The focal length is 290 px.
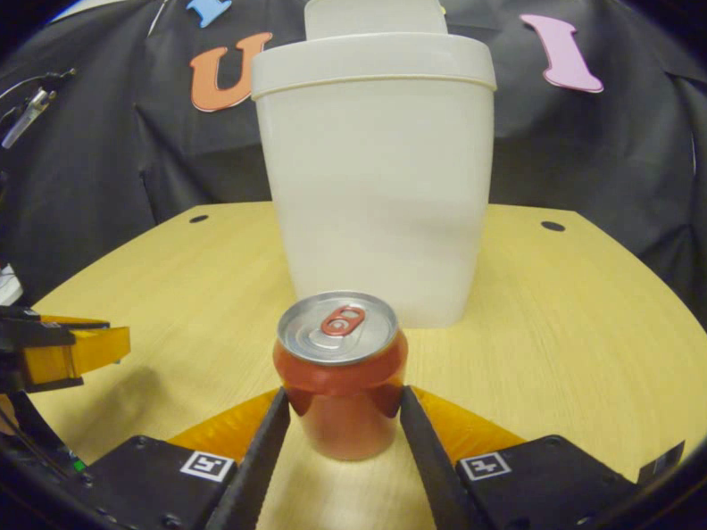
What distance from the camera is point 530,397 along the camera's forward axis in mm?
182

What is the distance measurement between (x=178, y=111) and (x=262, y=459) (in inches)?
41.93

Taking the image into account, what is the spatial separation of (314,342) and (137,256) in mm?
630

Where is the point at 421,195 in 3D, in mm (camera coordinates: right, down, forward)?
(54, -62, 218)

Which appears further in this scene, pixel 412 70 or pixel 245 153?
pixel 245 153

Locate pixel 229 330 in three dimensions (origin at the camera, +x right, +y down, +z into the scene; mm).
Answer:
(-139, 83, 294)

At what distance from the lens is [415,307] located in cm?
28.1

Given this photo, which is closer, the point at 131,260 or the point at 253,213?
the point at 131,260

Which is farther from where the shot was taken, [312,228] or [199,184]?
[199,184]

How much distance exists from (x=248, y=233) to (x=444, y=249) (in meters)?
0.45

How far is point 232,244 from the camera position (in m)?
0.52

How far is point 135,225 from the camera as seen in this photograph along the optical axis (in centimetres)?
81.8

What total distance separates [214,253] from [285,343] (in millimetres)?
450

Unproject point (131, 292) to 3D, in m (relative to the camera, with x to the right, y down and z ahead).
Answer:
(-0.379, 0.051, 0.378)

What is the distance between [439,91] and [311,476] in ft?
1.05

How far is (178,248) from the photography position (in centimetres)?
53.3

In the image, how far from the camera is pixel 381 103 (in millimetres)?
177

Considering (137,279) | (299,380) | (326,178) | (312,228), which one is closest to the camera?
(299,380)

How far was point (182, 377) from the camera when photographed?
22.6 centimetres

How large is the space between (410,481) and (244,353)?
20.5 centimetres

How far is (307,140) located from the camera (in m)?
0.20

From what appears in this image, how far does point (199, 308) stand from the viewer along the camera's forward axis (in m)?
0.33

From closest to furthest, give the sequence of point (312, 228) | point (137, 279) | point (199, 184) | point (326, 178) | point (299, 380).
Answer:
point (299, 380)
point (326, 178)
point (312, 228)
point (137, 279)
point (199, 184)
